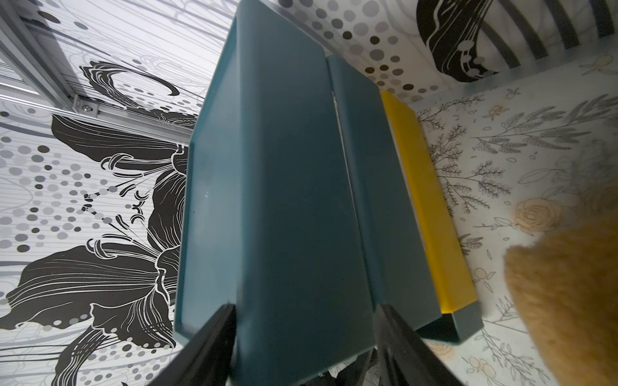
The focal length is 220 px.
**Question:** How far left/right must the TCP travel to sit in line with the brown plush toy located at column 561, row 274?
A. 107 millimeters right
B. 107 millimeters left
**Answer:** A. 107 millimeters right

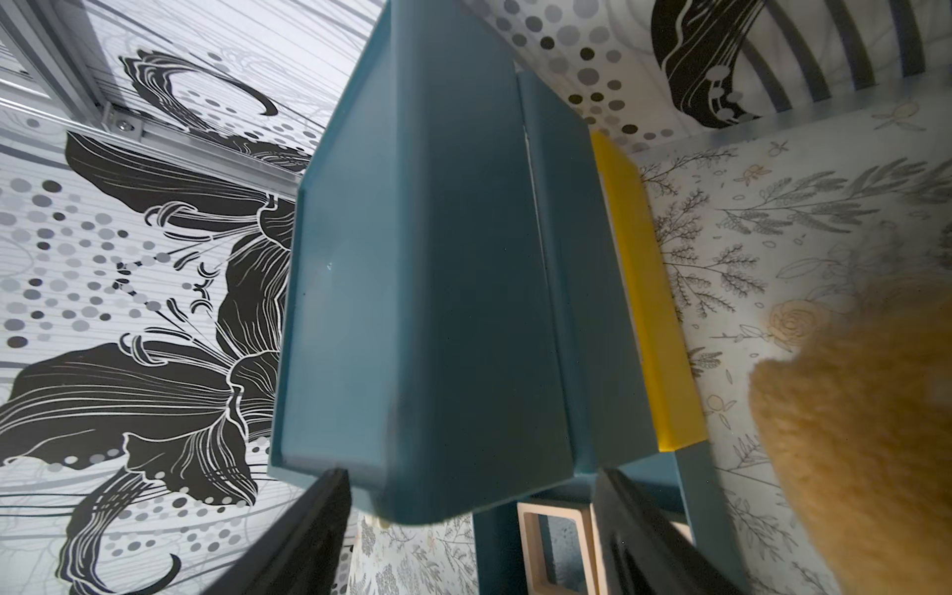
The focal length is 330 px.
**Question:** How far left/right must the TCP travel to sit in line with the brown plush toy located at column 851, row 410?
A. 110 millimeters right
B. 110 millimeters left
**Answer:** A. 110 millimeters right

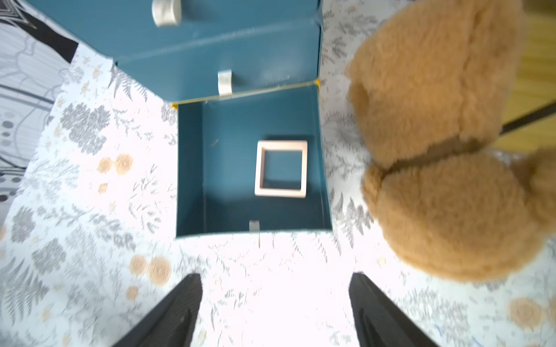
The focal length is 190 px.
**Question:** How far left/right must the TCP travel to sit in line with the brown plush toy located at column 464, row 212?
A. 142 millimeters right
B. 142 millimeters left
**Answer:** A. 142 millimeters right

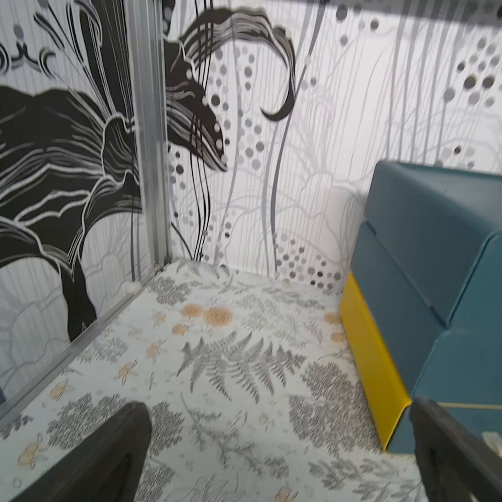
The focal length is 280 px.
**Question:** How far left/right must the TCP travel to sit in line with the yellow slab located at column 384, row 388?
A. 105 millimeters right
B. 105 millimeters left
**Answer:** A. 105 millimeters right

